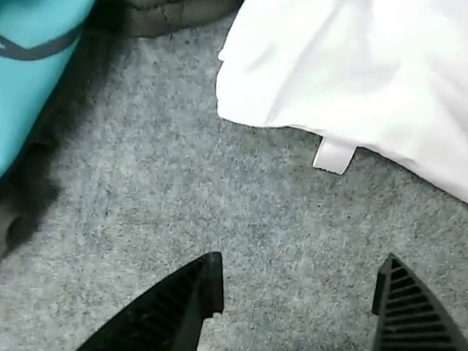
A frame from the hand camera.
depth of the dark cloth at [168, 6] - 14.7 cm.
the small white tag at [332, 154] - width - 1.5 cm.
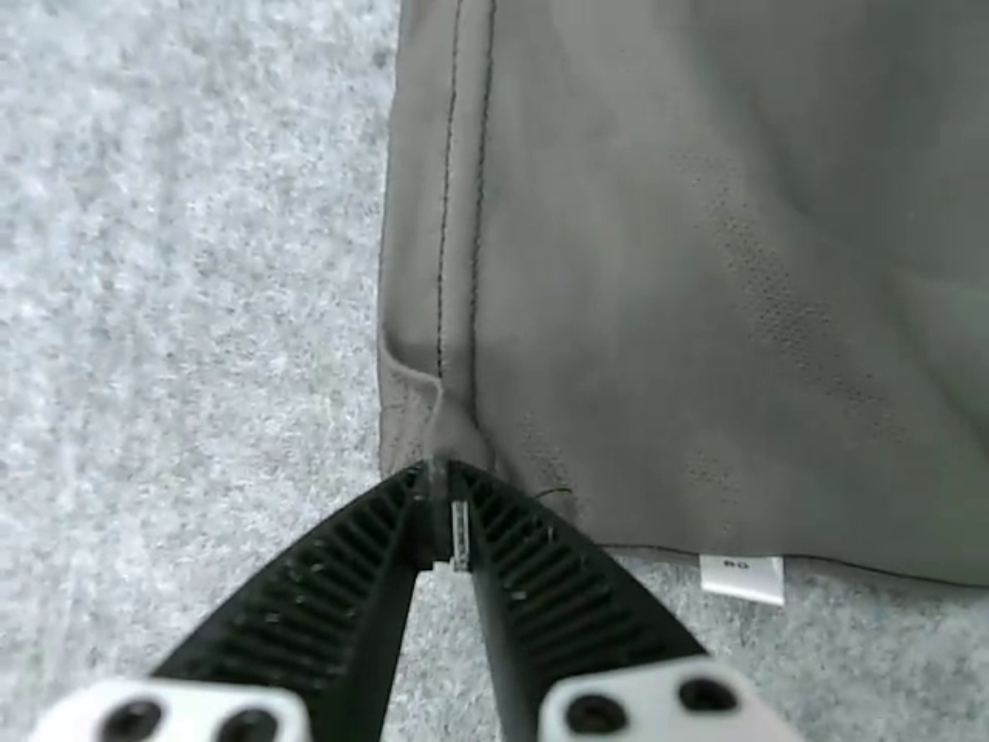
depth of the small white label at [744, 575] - 14.5 cm.
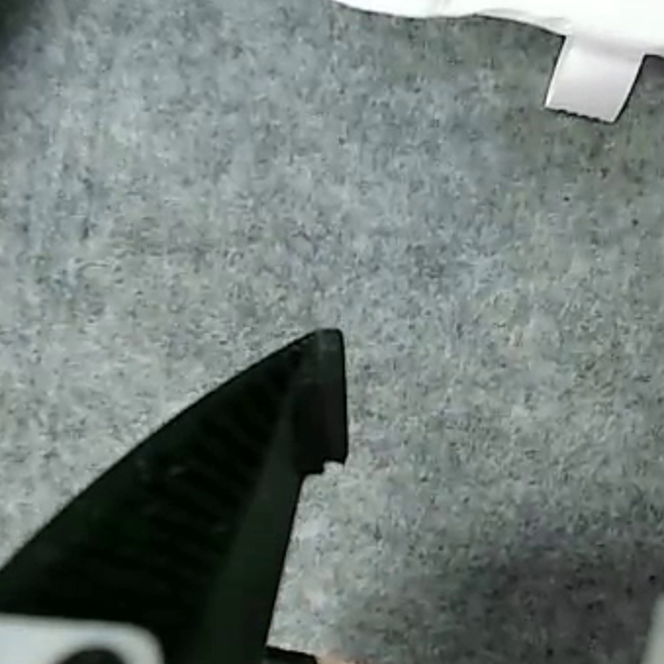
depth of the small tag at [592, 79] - 17.1 cm.
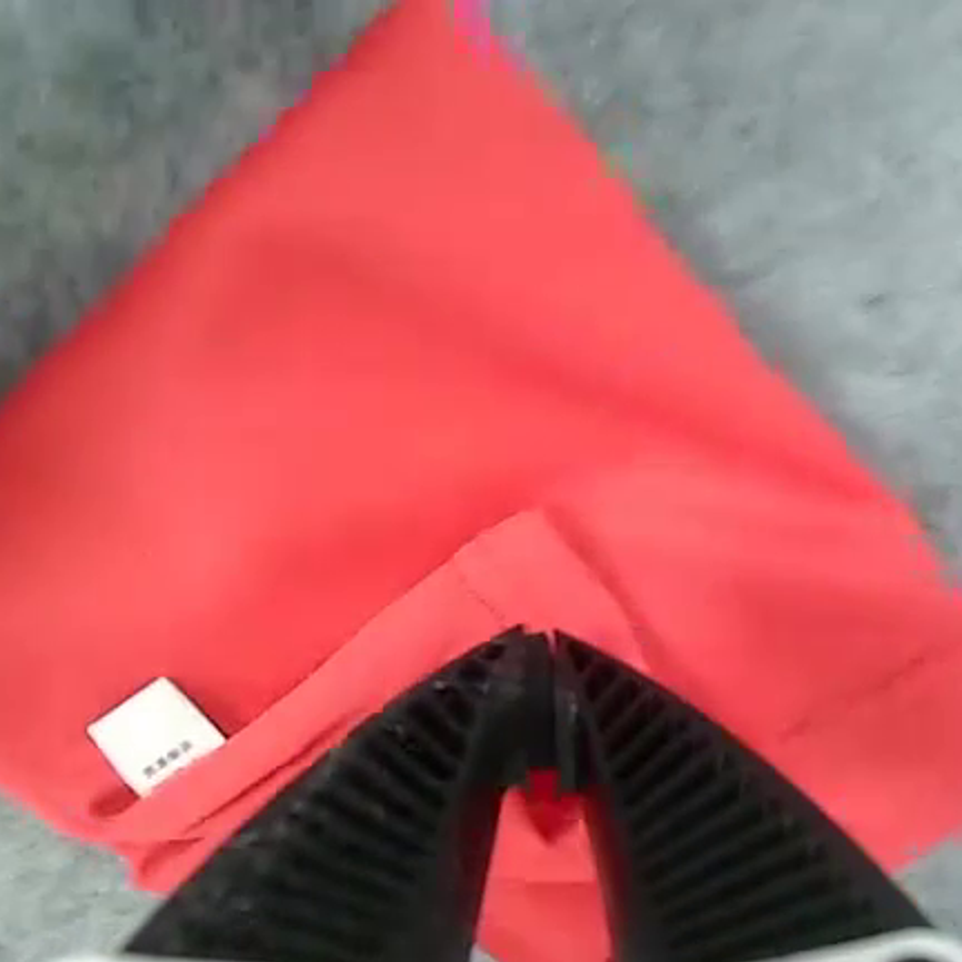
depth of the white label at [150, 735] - 19.2 cm.
